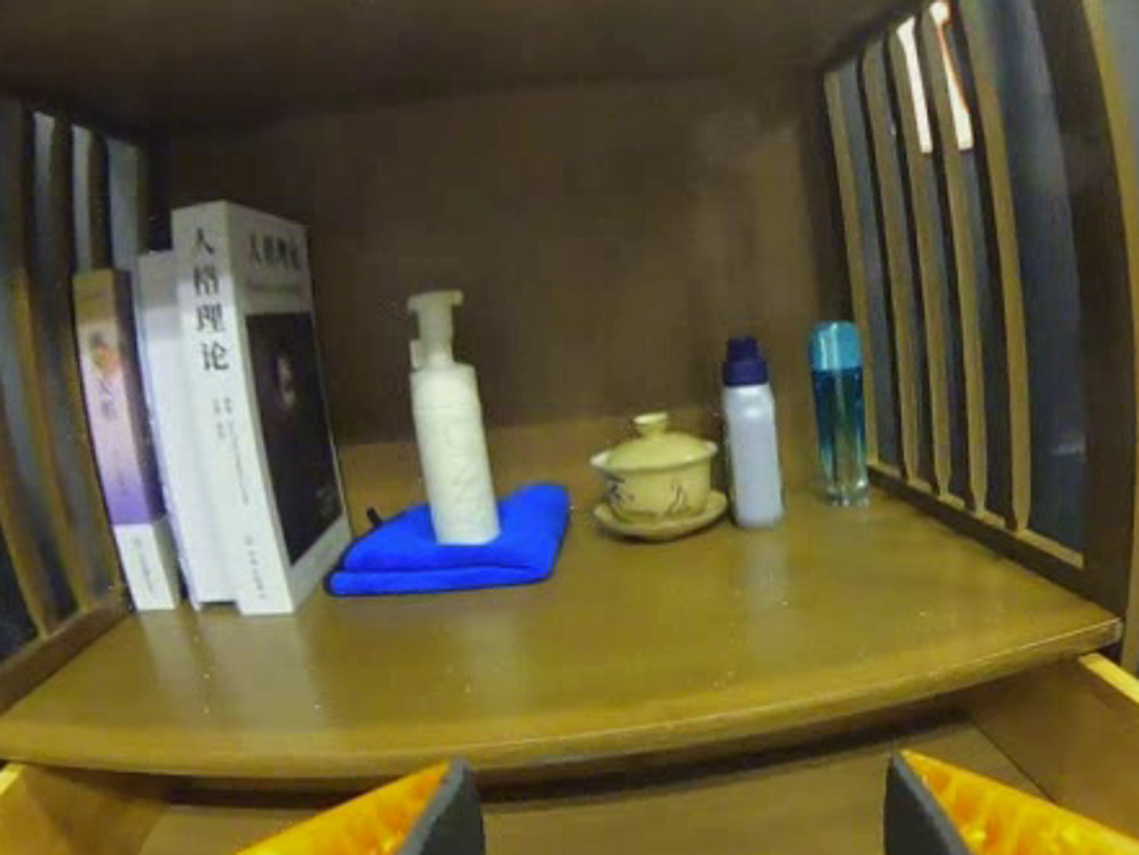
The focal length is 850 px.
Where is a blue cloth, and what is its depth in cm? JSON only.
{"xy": [399, 559], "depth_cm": 47.5}
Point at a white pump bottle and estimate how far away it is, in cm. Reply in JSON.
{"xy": [445, 391], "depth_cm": 50.7}
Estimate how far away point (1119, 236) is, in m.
0.297
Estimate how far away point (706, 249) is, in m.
0.625
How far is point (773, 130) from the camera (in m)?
0.616
